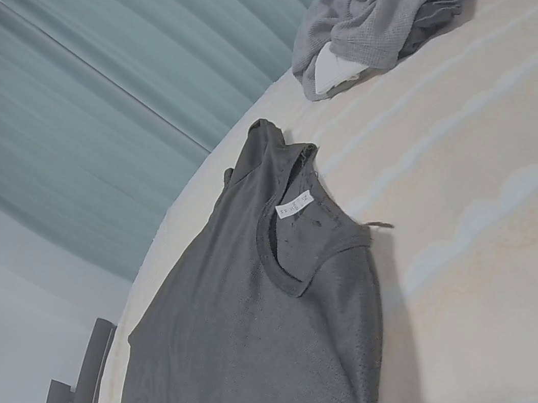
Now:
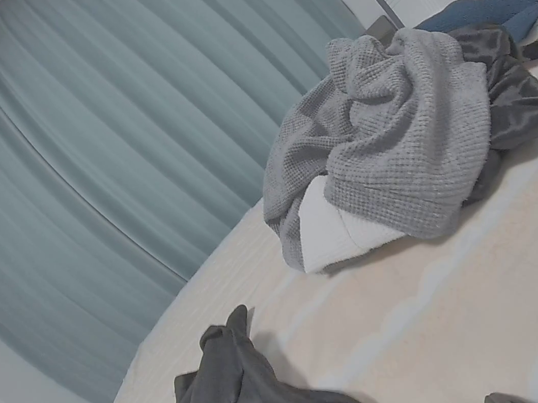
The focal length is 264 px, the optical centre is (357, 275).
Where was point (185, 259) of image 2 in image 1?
[206, 130]
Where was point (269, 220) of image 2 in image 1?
[296, 72]
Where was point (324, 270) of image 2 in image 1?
[327, 94]
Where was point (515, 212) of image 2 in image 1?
[419, 56]
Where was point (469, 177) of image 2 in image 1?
[398, 39]
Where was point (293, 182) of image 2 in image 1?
[313, 45]
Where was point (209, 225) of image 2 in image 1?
[231, 98]
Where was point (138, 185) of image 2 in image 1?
[165, 64]
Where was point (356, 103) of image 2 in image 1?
[353, 0]
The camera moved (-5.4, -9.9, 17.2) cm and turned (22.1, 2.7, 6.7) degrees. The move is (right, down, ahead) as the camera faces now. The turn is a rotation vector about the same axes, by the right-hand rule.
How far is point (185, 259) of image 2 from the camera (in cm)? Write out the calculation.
Same point in image 1: (206, 130)
Lens distortion: too large to triangulate
Depth ≈ 132.5 cm
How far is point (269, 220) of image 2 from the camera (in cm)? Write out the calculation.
Same point in image 1: (296, 72)
Lens distortion: too large to triangulate
Depth ≈ 29.7 cm
